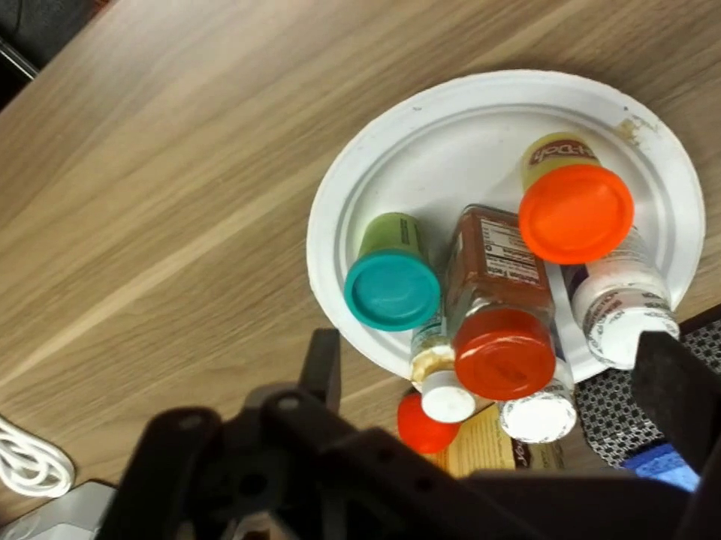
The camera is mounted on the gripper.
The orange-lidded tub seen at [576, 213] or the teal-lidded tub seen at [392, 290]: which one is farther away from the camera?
the teal-lidded tub
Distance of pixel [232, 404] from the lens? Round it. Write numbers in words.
seventeen inches
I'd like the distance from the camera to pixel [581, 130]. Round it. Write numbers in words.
eleven inches
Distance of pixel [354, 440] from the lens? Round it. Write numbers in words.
four inches
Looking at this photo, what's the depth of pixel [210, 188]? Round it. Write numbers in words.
thirteen inches
